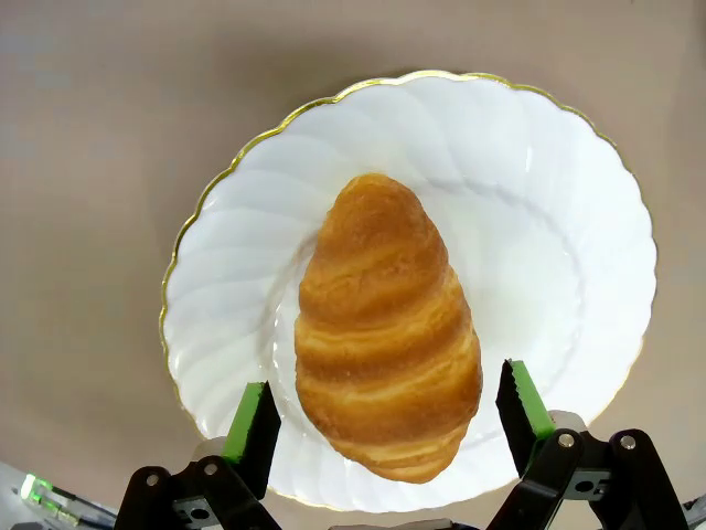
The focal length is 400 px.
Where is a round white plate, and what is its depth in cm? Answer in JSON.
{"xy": [553, 243], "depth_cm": 14.5}
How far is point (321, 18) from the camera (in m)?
0.112
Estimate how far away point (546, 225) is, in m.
0.141
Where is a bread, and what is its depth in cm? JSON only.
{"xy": [386, 332], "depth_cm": 11.8}
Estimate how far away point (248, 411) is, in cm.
11.7
